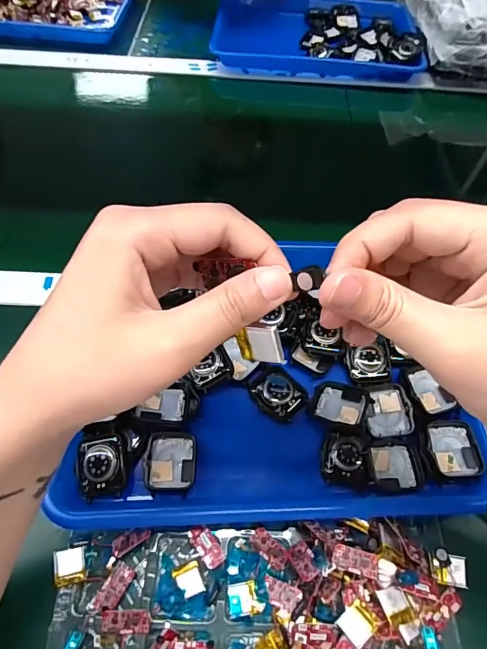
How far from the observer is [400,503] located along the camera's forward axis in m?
0.310

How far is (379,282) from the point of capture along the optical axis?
15.5 cm

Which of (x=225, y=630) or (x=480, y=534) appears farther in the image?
(x=480, y=534)

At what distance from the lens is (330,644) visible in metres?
0.262

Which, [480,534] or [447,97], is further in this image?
[447,97]

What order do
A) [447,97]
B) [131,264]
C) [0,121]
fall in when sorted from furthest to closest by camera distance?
[0,121] → [447,97] → [131,264]

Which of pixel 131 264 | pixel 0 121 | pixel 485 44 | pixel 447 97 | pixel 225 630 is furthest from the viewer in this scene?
pixel 0 121

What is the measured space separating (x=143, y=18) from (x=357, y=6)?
14.86 inches

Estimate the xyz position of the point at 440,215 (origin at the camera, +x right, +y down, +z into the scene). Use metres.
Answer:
(0.069, -0.038, 0.151)

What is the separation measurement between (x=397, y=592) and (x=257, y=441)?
0.133 m

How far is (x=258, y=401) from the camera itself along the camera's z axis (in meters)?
0.342

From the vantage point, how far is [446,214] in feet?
0.493

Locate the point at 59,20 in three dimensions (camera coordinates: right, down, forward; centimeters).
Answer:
(-30.3, -50.1, 70.5)

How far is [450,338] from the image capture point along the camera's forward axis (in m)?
0.149

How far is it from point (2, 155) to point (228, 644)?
4.981 ft

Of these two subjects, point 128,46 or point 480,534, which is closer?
point 480,534

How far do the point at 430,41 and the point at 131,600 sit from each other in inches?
31.08

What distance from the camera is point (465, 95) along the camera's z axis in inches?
26.19

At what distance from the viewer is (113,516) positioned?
28.5cm

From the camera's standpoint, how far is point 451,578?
287mm

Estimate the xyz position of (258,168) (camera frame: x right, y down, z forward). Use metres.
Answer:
(0.041, -0.427, 1.168)

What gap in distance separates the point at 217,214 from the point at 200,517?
0.229 m

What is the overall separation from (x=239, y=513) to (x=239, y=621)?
0.064 meters
